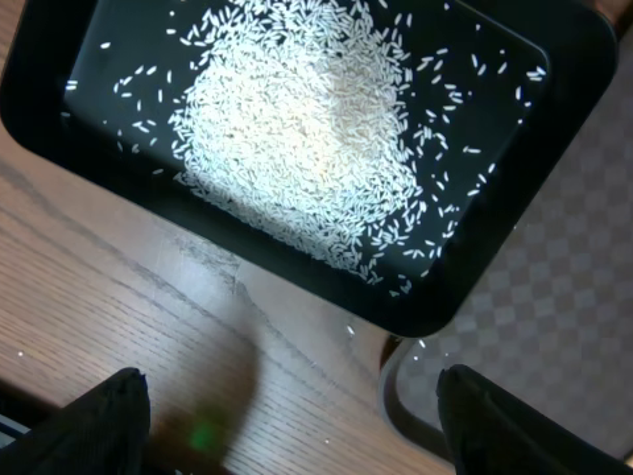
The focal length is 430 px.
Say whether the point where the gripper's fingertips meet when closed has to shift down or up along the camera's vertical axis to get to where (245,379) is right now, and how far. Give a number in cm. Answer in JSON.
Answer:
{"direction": "down", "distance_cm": 6.6}

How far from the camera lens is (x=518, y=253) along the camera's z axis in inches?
10.85

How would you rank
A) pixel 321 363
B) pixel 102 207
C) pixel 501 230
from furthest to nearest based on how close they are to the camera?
1. pixel 321 363
2. pixel 102 207
3. pixel 501 230

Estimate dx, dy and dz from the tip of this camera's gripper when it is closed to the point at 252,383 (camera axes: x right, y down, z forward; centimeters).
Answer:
(-3.8, 6.9, 20.4)

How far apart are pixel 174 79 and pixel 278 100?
0.062 meters

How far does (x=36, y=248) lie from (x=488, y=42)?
307mm

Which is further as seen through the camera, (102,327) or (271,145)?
(102,327)

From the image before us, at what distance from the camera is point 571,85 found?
0.238m

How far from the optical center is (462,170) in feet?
0.858

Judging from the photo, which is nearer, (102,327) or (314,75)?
(314,75)

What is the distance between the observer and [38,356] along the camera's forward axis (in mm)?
292

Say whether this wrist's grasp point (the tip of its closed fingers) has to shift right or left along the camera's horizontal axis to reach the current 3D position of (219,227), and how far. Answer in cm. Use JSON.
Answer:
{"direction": "left", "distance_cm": 5.1}

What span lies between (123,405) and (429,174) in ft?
0.725

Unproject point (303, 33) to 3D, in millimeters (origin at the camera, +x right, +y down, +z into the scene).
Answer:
(-7, -115, 241)

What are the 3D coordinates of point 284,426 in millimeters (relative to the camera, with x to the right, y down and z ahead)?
(-24, 137, 308)

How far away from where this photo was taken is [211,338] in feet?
0.951

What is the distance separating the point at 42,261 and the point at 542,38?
0.333 meters

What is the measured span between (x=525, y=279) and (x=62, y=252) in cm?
30.1

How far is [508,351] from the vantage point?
0.957 feet

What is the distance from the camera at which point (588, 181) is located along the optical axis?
265 millimetres

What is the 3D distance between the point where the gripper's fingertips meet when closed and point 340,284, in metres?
0.174

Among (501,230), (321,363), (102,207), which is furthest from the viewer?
(321,363)

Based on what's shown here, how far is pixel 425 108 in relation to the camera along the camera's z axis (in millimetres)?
252

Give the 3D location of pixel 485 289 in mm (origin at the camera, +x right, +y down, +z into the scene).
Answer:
(108, 33, 281)

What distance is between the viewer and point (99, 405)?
7.1 cm

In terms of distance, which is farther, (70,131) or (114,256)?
(114,256)

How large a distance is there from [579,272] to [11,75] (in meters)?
0.345
